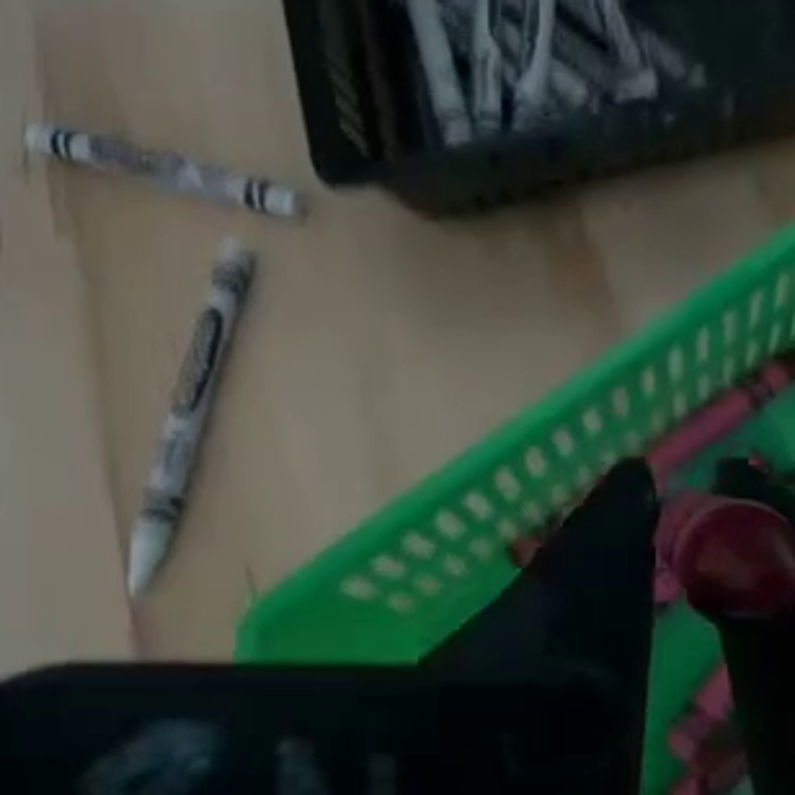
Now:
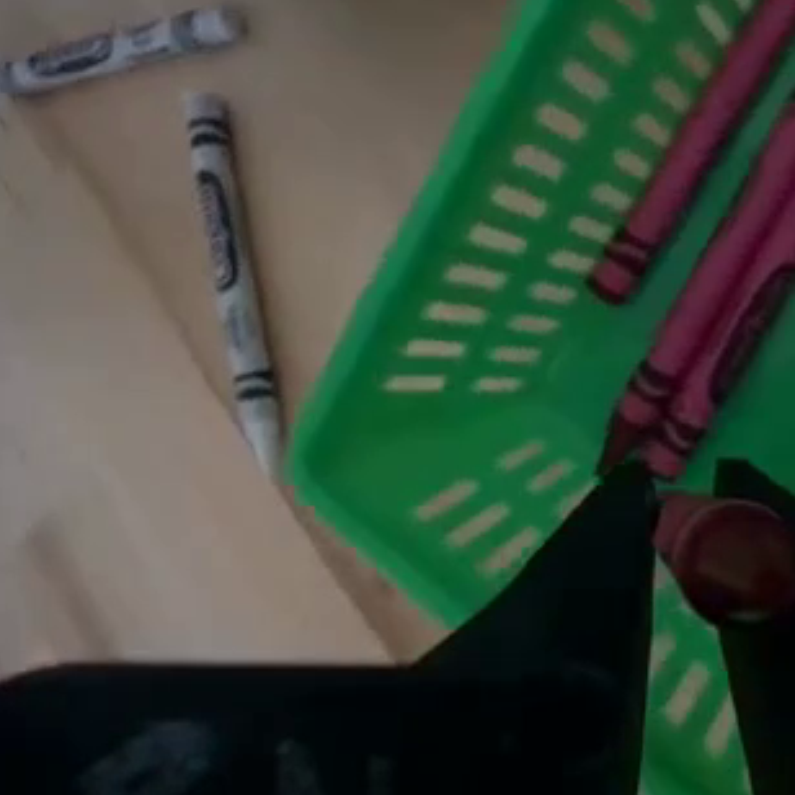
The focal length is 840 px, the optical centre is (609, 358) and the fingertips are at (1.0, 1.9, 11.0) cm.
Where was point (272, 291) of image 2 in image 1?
[218, 433]
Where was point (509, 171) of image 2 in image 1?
[515, 463]
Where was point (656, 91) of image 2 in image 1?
[626, 438]
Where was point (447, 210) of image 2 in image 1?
[467, 478]
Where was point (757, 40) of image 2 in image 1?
[702, 426]
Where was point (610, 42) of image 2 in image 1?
[620, 402]
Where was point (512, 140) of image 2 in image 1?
[531, 445]
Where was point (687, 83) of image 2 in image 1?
[644, 437]
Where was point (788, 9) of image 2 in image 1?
[730, 415]
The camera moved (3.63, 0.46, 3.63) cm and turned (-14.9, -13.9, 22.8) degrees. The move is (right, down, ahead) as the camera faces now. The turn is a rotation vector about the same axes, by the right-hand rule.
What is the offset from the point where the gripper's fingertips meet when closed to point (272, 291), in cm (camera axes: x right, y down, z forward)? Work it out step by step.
In image 1: (218, 433)
Lens distortion: small
With the camera's turn undone = (218, 433) rotated by (14.9, 13.9, -22.8) degrees = (455, 317)
Disparity in x = 455 - 272 = 183 px
Pixels from centre = 455 - 609 = -154 px
Depth = (focal length · move right - pixels from centre · move ahead) / disparity = (840 · 3.63 - (-154) · 3.63) / 183 = (3049.2 - (-559.02)) / 183 = 3608.22 / 183 = 19.7 cm
Right of the camera = (x - centre x) · depth / focal length = (272 - 609) · 19.7 / 840 = -7.9 cm
Down from the camera = (y - centre y) · depth / focal length = (291 - 358) · 19.7 / 840 = -1.6 cm
From the fingertips = (right, down, depth) - fingertips = (-7.9, -1.6, 19.7) - (1.0, 1.9, 11.0) = (-8.9, -3.5, 8.7) cm
Is that point where the fingertips would close? no
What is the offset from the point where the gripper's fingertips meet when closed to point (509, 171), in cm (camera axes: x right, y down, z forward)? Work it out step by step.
In image 1: (515, 463)
Lens distortion: small
With the camera's turn undone = (515, 463) rotated by (14.9, 13.9, -22.8) degrees = (720, 236)
Disparity in x = 720 - 509 = 211 px
Pixels from centre = 720 - 609 = 111 px
Depth = (focal length · move right - pixels from centre · move ahead) / disparity = (840 · 3.63 - 111 · 3.63) / 211 = (3049.2 - 402.93) / 211 = 2646.27 / 211 = 12.5 cm
Right of the camera = (x - centre x) · depth / focal length = (509 - 609) · 12.5 / 840 = -1.5 cm
Down from the camera = (y - centre y) · depth / focal length = (171 - 358) · 12.5 / 840 = -2.8 cm
From the fingertips = (right, down, depth) - fingertips = (-1.5, -2.8, 12.5) - (1.0, 1.9, 11.0) = (-2.5, -4.7, 1.5) cm
Is that point where the fingertips would close? no
